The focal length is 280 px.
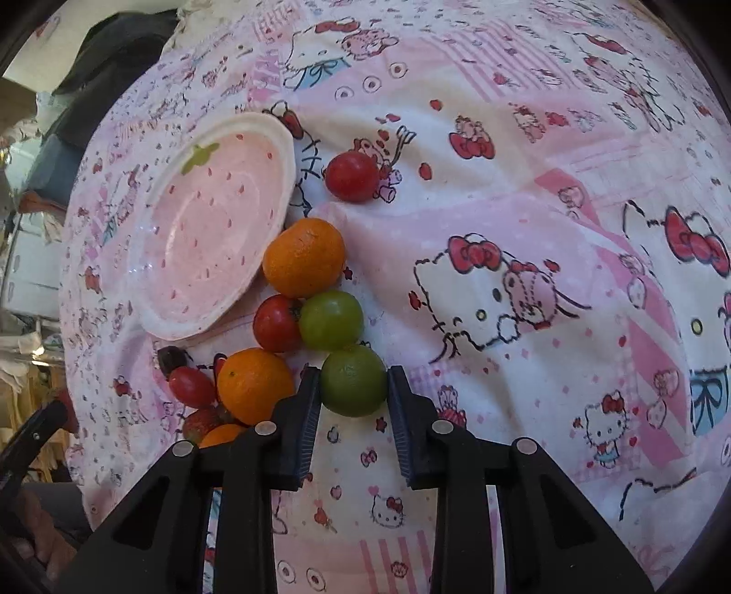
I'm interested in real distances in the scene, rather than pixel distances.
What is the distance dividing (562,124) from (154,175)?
380mm

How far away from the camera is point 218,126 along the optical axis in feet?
0.665

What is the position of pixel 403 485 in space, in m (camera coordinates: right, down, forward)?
(0.023, 0.085, 0.111)

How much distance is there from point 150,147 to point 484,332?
1.428ft

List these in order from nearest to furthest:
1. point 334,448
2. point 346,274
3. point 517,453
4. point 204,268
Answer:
1. point 517,453
2. point 334,448
3. point 346,274
4. point 204,268

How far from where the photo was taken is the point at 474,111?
126 millimetres

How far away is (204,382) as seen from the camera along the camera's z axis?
17.2 cm

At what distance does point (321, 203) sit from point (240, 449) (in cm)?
14.6

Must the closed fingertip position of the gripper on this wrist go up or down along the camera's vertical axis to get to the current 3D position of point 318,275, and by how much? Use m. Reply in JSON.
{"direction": "up", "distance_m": 0.050}

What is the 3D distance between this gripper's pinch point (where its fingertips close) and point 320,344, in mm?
25

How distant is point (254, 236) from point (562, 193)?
0.197m

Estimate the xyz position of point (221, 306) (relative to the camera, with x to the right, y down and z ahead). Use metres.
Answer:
(-0.081, 0.002, 0.159)

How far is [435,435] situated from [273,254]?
0.361ft

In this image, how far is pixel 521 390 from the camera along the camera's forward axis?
9.9cm

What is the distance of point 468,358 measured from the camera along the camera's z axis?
0.374ft

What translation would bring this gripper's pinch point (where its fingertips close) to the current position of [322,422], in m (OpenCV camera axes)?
(-0.017, 0.025, 0.008)

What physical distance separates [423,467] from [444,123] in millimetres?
170

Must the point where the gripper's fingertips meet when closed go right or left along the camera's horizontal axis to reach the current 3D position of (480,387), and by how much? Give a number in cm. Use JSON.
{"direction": "right", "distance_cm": 5.4}

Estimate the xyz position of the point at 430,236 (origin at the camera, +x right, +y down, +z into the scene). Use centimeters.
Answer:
(3.5, -3.1, 12.3)

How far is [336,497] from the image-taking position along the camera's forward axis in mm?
118

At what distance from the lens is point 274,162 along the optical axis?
185 millimetres

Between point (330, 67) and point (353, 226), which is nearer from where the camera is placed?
point (353, 226)

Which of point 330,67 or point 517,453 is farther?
point 330,67

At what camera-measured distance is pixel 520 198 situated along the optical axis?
0.398 ft

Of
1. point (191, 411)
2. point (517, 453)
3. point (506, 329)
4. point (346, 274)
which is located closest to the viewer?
point (517, 453)

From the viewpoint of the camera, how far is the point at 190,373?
0.555ft

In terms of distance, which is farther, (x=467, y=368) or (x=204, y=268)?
(x=204, y=268)
